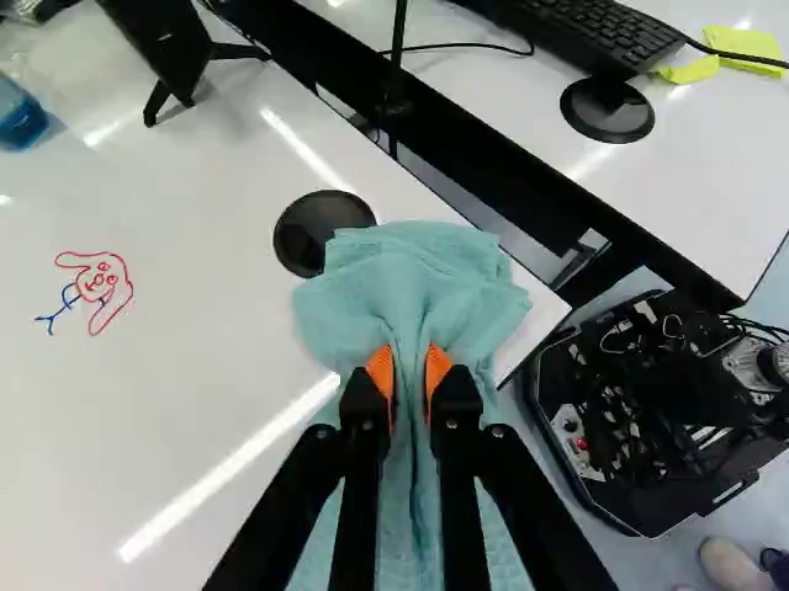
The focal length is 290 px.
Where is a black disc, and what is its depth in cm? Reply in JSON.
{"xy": [302, 241], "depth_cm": 24.9}
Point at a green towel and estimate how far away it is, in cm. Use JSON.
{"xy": [427, 288], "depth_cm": 20.5}
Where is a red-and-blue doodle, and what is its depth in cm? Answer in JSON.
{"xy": [101, 282], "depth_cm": 24.5}
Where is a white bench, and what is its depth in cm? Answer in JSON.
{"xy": [185, 405], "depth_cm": 20.9}
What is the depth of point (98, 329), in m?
0.231
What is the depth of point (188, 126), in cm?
30.4
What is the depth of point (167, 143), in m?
0.297
